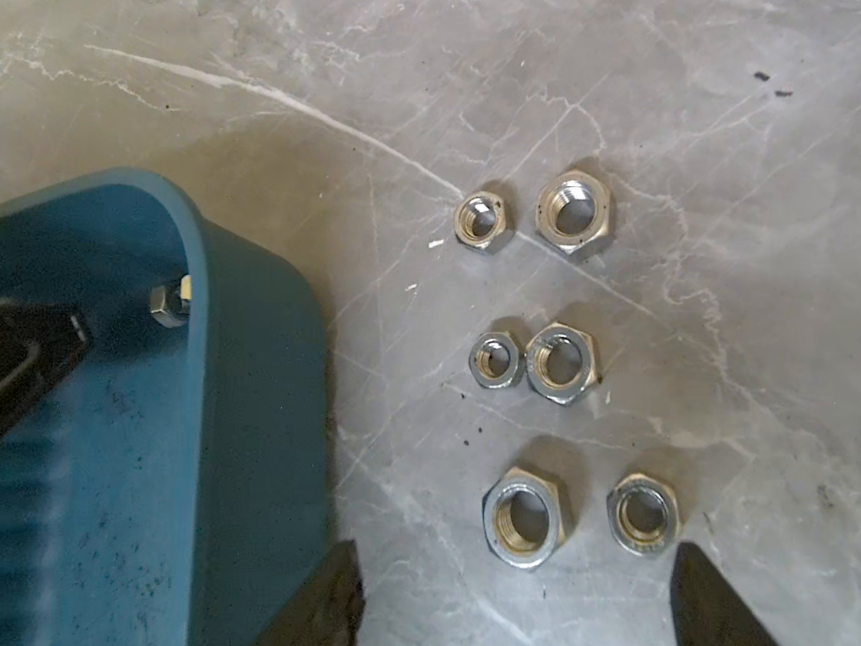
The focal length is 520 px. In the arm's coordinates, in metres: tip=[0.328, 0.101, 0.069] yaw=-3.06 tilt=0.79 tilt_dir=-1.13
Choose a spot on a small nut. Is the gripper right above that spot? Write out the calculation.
Small nut: pixel (641, 500)
Going straight down, the gripper lands at: (583, 515)
Gap right in the image ≈ 0.019 m
Gap up in the image ≈ 0.006 m
Image right, in the arm's axes = (cos(yaw), sin(yaw)) = (cos(-3.06), sin(-3.06)) = (-0.997, -0.082)
Image up, in the arm's axes = (-sin(yaw), cos(yaw)) = (0.082, -0.997)
Move = gap right × image right + gap up × image up = 0.019 × (-0.997, -0.082) + 0.006 × (0.082, -0.997) = (-0.018, -0.008) m
Goal = tip + move = (0.328, 0.101) + (-0.018, -0.008) = (0.310, 0.093) m
Length of the move = √((-0.018)² + (-0.008)²) = 0.01970 m
Lined up (within 0.02 m)? 0.01970 < 0.02, so yes
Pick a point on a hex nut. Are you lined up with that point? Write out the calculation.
Hex nut: pixel (483, 225)
Going straight down, the gripper lands at: (583, 515)
Gap right in the image ≈ -0.031 m
Gap up in the image ≈ 0.088 m
Image right, in the arm's axes = (cos(yaw), sin(yaw)) = (cos(-3.06), sin(-3.06)) = (-0.997, -0.082)
Image up, in the arm's axes = (-sin(yaw), cos(yaw)) = (0.082, -0.997)
Move = gap right × image right + gap up × image up = -0.031 × (-0.997, -0.082) + 0.088 × (0.082, -0.997) = (0.038, -0.085) m
Goal = tip + move = (0.328, 0.101) + (0.038, -0.085) = (0.366, 0.016) m
Length of the move = √(0.038² + (-0.085)²) = 0.093 m
Lined up (within 0.02 m)? 0.093 ≥ 0.02, so no
